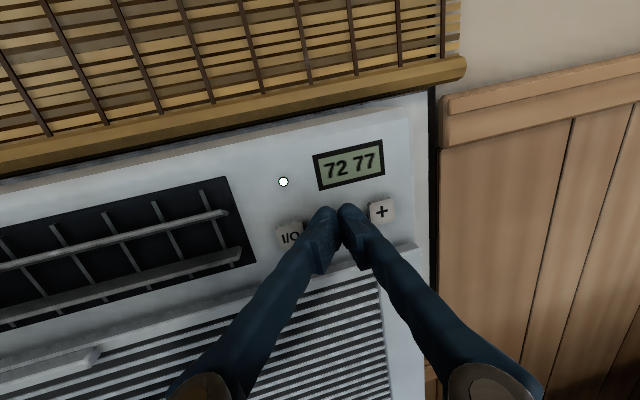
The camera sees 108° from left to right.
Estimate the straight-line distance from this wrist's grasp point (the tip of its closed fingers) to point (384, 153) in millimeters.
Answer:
69

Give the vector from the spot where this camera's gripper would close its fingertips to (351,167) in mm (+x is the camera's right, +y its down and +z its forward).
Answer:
(11, -43, 15)

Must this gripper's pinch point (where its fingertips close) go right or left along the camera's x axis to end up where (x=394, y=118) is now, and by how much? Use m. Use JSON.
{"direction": "right", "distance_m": 0.044}

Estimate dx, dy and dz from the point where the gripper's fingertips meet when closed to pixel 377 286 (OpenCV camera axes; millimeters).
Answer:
(39, 64, 46)

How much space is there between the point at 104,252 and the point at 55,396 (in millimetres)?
139

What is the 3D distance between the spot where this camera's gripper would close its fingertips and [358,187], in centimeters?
4.1

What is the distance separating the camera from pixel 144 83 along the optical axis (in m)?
0.202

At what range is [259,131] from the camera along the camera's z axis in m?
0.235

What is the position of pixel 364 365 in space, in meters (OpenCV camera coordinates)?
(0.050, 0.184, 0.263)

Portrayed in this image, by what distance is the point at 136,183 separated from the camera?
0.543ft

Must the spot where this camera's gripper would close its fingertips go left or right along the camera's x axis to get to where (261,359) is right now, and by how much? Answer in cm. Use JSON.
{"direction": "left", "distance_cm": 3.8}

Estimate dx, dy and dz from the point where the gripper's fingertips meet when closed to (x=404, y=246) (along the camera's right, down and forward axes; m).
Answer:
(0.064, 0.026, 0.043)

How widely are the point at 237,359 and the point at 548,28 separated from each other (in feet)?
1.427

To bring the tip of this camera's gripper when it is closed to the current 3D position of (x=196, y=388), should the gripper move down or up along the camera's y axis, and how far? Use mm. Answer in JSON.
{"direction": "down", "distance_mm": 37}

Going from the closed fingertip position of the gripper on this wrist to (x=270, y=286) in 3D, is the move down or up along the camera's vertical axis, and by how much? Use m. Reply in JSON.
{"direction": "down", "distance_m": 0.022}

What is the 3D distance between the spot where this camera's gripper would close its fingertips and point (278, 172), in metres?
0.061

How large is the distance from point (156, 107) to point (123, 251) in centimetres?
12.4

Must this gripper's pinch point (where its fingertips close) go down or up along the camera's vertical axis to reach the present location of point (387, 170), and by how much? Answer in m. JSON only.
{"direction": "up", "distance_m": 0.042}

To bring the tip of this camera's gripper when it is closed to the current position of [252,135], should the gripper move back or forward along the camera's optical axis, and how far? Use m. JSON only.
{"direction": "forward", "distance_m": 0.034}

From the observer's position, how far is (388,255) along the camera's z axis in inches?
4.46
